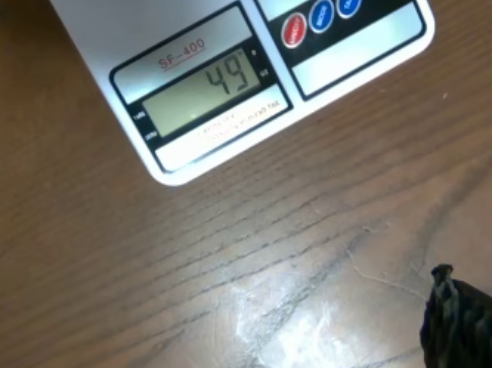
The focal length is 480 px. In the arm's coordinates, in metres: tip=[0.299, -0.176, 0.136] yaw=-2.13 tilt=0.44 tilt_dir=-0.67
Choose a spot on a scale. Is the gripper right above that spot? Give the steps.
Scale: at (240, 3)
Going straight down, the gripper lands at: (187, 198)
Error right in the picture: about 0.022 m
Error up in the picture: about 0.091 m
Picture right, in the arm's axes = (cos(yaw), sin(yaw)) = (cos(-2.13), sin(-2.13)) = (-0.531, -0.848)
Picture up, in the arm's axes = (-sin(yaw), cos(yaw)) = (0.848, -0.531)
Move = error right * picture right + error up * picture up = 0.022 * (-0.531, -0.848) + 0.091 * (0.848, -0.531) = (0.065, -0.067) m
Target = tip + move = (0.299, -0.176) + (0.065, -0.067) = (0.364, -0.243) m
Distance to move = sqrt(0.065^2 + (-0.067)^2) = 0.093 m
Lined up (within 0.02 m)? 0.093 >= 0.02, so no
